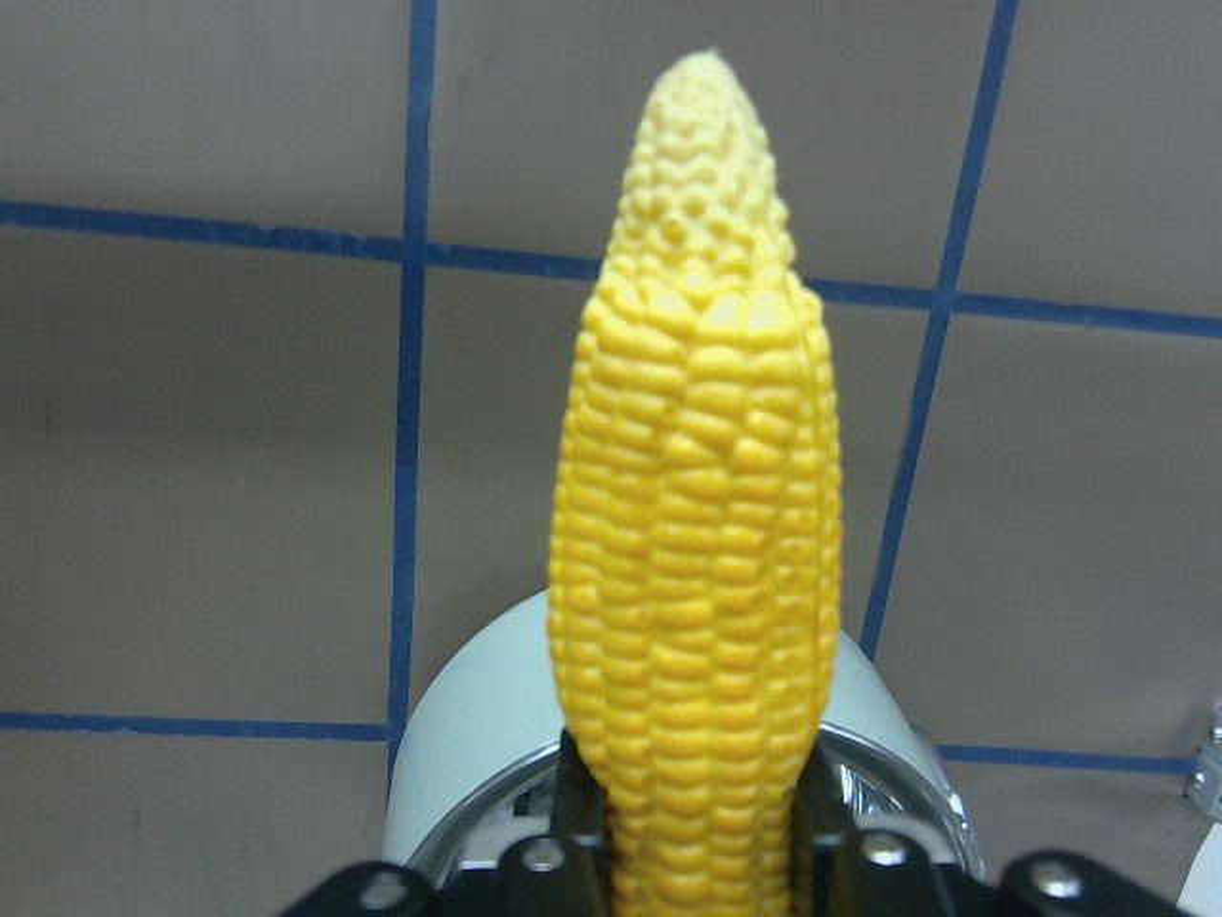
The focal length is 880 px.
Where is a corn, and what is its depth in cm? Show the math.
Pixel: (694, 572)
Edges: (556, 485), (839, 485)
Size in pixels = 839 − 556 = 283 px
Physical size ≈ 4.2 cm
Depth = focal length × physical size / size in pixels = 880 × 4.2 / 283 = 13.1 cm
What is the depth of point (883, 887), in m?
0.104
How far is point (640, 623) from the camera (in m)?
0.126
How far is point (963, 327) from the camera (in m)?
0.411
